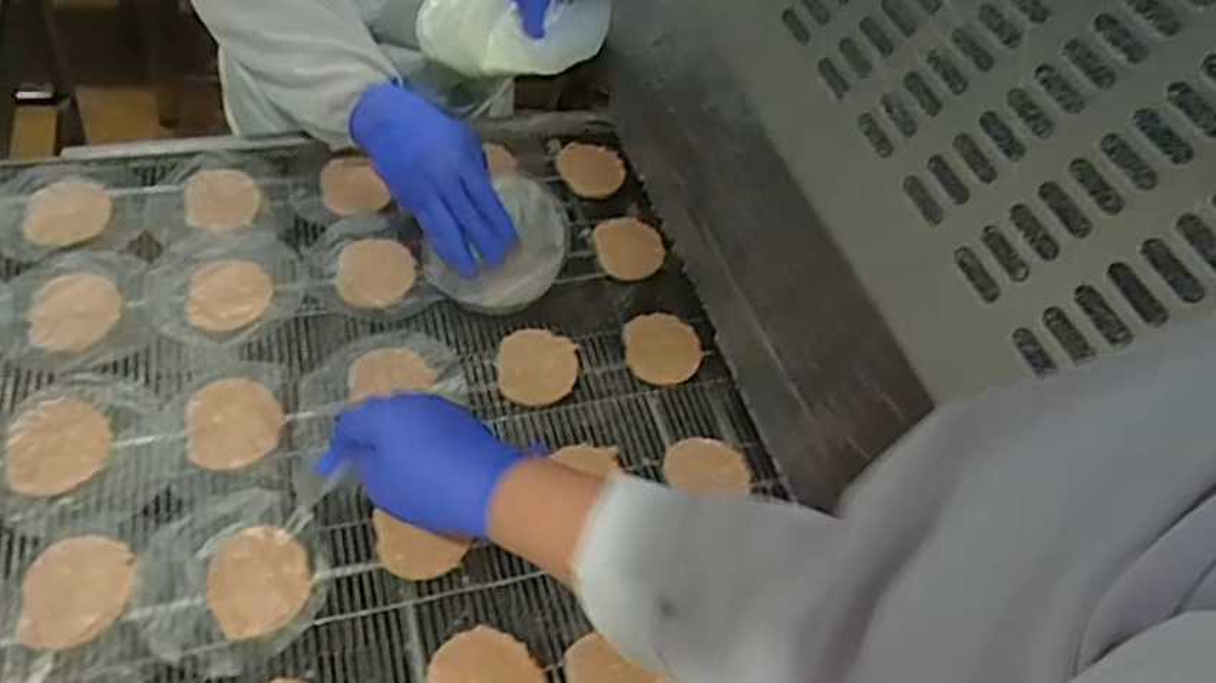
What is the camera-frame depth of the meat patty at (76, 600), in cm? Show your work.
Edge pixels: (21, 585), (133, 585)
Real size across the line of sight ≈ 7.1 cm
Size in the image = 133 - 21 = 112 px
Focal length ≈ 880 px
Depth = focal length · real size / size in the image = 880 · 7.1 / 112 = 55.8 cm
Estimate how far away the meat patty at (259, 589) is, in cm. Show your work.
Edge pixels: (257, 524), (257, 638)
Real size across the line of sight ≈ 7.5 cm
Size in the image = 638 - 524 = 114 px
Depth = focal length · real size / size in the image = 880 · 7.5 / 114 = 57.9 cm
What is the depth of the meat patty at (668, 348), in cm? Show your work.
Edge pixels: (624, 350), (703, 350)
Real size across the line of sight ≈ 6.7 cm
Size in the image = 703 - 624 = 79 px
Depth = focal length · real size / size in the image = 880 · 6.7 / 79 = 74.6 cm
